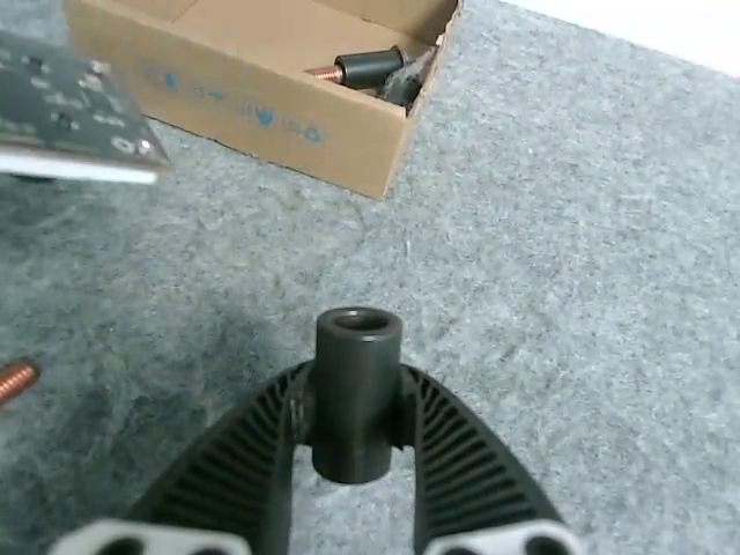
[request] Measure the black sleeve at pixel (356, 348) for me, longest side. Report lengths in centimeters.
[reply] 4.0cm.
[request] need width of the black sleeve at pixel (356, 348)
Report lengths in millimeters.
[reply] 18mm.
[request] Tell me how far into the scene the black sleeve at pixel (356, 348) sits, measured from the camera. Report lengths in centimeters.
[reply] 11.2cm.
